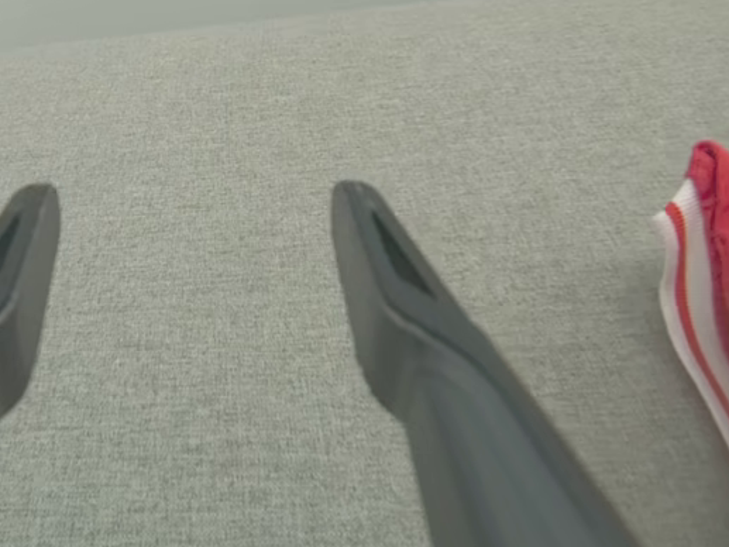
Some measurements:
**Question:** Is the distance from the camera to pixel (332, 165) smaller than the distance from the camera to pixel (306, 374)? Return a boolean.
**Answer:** False

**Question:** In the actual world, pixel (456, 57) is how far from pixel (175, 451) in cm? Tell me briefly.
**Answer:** Just about 25.5 centimeters.

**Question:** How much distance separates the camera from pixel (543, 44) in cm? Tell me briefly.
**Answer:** Its depth is about 38.4 centimeters.

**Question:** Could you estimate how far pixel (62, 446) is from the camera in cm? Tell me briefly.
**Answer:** Depth: 21.0 centimeters.

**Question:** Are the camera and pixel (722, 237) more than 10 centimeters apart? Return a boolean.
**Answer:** True

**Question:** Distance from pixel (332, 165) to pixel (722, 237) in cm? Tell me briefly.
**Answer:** I'd say 14.0 centimeters.

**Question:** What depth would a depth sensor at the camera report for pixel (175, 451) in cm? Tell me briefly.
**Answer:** It's roughly 21.2 centimeters from the lens.

